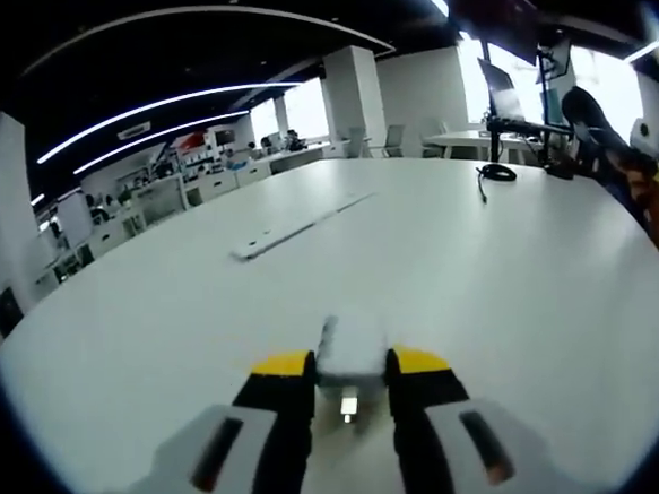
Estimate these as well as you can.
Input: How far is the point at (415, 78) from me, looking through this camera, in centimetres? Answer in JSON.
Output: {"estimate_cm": 369.4}
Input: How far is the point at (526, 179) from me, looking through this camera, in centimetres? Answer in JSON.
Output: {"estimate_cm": 40.4}
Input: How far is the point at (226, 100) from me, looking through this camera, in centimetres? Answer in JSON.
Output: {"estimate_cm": 486.3}
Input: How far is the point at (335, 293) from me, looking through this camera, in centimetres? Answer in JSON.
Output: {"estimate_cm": 20.6}
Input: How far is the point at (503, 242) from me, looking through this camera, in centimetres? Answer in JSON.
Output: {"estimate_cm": 21.6}
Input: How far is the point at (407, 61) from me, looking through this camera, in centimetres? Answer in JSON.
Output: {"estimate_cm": 359.3}
